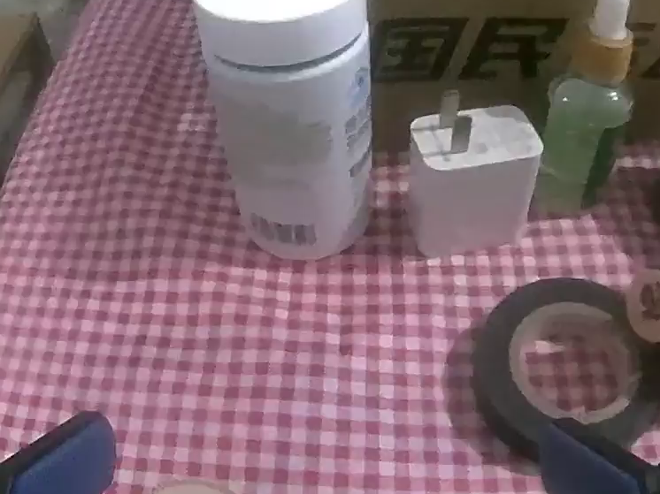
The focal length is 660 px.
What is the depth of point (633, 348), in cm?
19.8
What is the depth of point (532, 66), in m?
0.240
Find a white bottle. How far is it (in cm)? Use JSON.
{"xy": [283, 28], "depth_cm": 16.7}
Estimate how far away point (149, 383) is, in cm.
21.6
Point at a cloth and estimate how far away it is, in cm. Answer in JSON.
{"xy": [313, 391], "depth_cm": 21.1}
